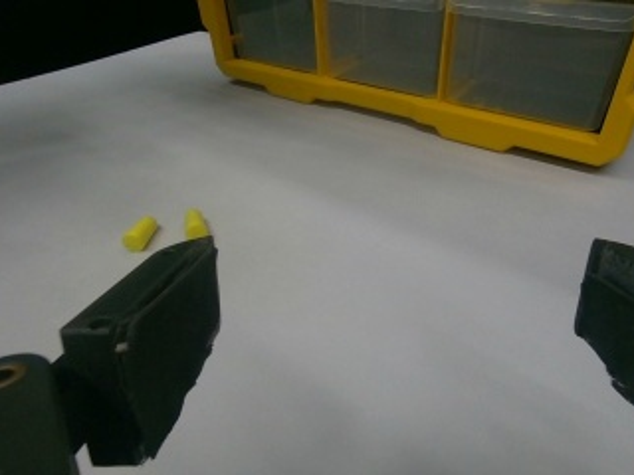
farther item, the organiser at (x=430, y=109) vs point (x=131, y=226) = The organiser at (x=430, y=109)
